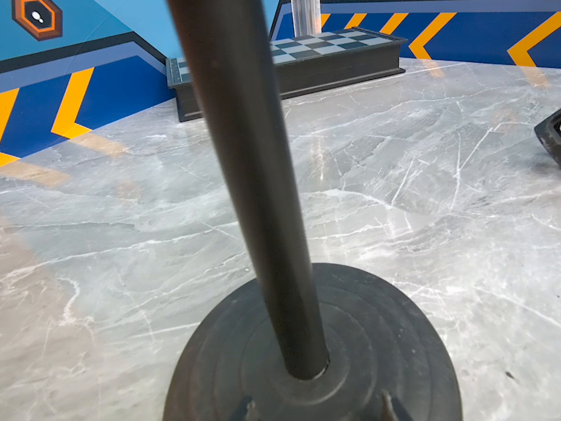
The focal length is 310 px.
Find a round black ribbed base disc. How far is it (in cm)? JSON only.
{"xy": [318, 416], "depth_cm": 9.8}
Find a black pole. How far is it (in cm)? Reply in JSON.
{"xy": [214, 0], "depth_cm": 4.4}
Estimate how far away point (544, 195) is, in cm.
21.5
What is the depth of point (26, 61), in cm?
34.2
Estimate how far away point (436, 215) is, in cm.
20.7
